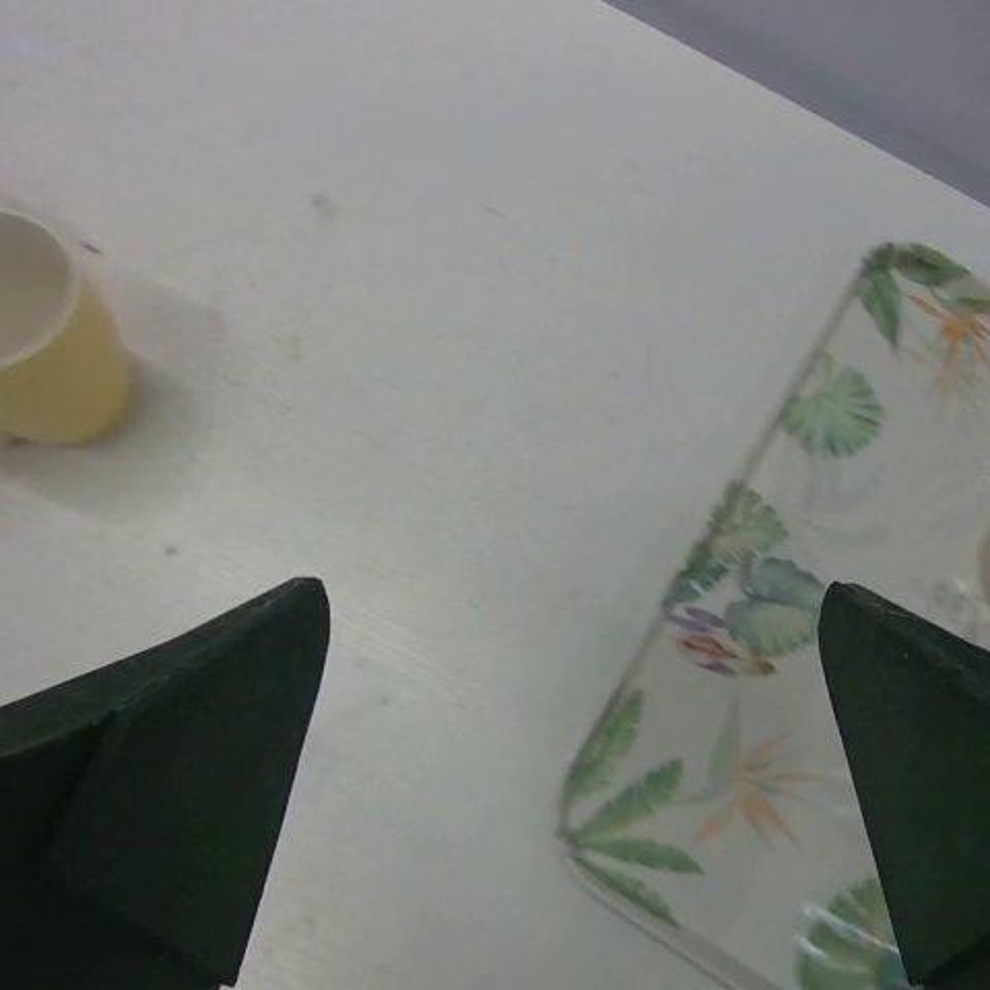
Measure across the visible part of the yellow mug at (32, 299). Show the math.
Actual size ≈ 10.2 cm
Edges: (32, 219), (32, 440)
Size in the image = 440 - 219 = 221 px
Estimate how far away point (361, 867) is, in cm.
37.3
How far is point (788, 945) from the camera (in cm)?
39.0
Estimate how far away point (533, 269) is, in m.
0.495
